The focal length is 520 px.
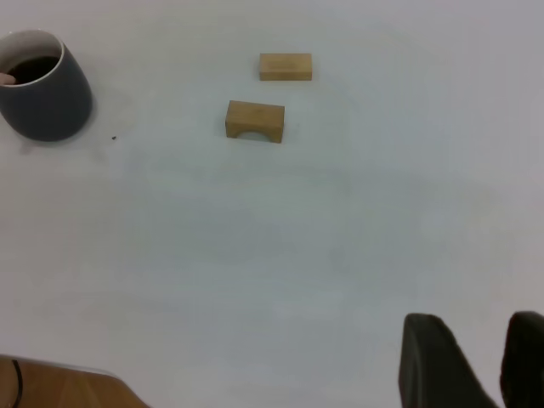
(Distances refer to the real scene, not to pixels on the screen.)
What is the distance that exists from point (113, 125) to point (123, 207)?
106 mm

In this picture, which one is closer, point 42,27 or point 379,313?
point 379,313

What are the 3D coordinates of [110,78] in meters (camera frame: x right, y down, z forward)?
(-0.184, -0.152, 0.608)

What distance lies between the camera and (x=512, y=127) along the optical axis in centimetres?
58.4

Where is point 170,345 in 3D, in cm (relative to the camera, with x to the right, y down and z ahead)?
(-8.6, 12.2, 46.2)

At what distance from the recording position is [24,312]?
47.5 cm

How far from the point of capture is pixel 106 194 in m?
0.534

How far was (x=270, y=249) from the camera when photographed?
0.508 metres

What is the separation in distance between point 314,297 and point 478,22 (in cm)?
42.8

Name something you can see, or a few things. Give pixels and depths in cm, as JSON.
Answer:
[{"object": "cup", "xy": [47, 101], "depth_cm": 51.3}]

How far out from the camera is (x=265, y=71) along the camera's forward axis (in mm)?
598

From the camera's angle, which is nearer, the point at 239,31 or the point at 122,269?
the point at 122,269

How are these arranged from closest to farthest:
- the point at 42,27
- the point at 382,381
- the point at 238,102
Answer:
the point at 382,381, the point at 238,102, the point at 42,27

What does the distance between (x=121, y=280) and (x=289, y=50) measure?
0.340 m

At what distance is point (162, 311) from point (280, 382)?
124 millimetres

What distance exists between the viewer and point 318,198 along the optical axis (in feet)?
1.759

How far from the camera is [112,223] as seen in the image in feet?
1.701

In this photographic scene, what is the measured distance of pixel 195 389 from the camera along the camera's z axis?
0.445 metres
